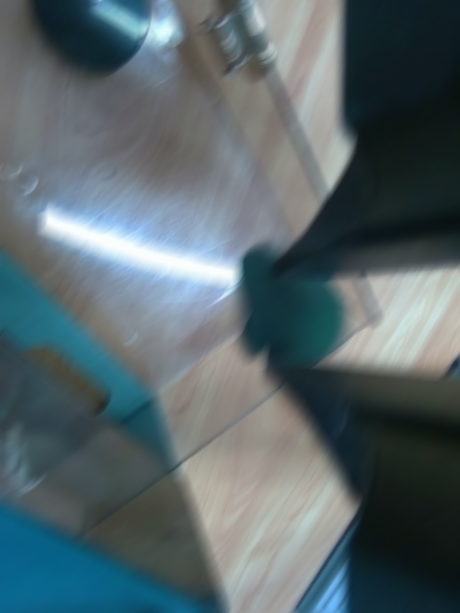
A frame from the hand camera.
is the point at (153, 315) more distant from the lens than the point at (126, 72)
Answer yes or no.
yes

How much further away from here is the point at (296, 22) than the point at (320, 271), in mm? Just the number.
107

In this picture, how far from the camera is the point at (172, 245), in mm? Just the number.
257

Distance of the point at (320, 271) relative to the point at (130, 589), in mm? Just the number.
124

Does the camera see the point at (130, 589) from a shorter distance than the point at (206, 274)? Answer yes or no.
yes

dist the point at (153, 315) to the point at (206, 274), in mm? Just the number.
44

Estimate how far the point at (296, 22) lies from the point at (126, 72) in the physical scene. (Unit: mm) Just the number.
98

